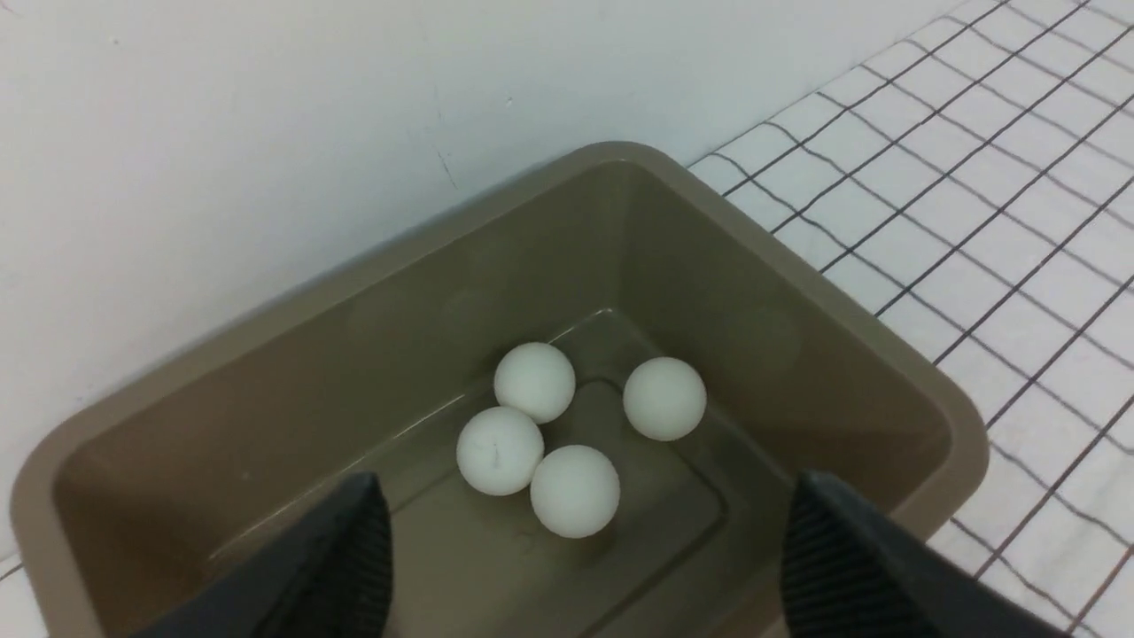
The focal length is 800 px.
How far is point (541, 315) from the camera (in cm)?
42.5
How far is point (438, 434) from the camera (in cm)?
40.5
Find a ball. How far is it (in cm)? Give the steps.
Location: (501, 439)
Endpoints: (478, 490), (519, 411)
Size in pixels = √((519 - 478)² + (490 - 411)²) = 89 px
Actual size ≈ 4.0 cm
Distance from the camera = focal length × actual size / size in pixels = 800 × 4.0 / 89 = 36.0 cm
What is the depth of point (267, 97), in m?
0.30
